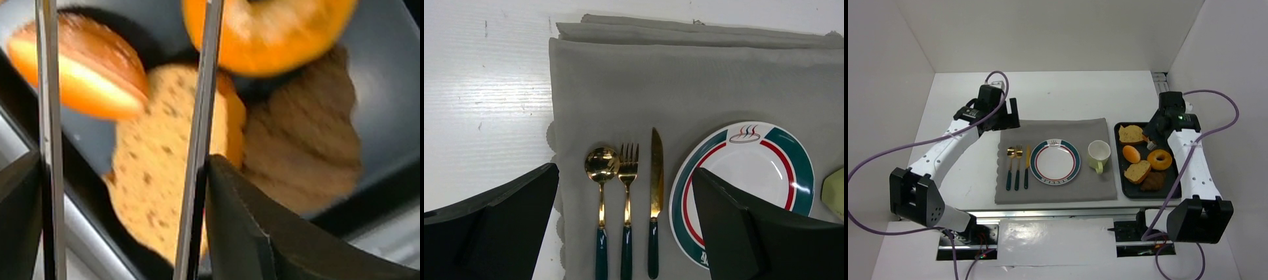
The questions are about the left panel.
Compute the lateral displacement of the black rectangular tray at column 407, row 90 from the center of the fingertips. right 16.0 cm
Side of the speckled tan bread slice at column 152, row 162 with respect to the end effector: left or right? right
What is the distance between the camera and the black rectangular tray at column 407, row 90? about 30.0 cm
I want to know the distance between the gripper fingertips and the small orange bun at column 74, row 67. about 12.2 cm
